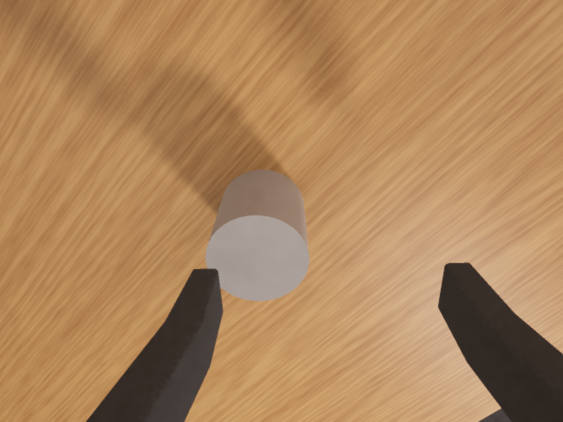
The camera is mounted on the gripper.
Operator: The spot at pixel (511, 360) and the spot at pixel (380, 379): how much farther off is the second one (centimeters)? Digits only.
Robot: 12.3
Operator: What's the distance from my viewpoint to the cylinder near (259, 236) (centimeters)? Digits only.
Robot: 12.4
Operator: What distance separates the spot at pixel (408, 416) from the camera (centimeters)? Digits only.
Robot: 22.2
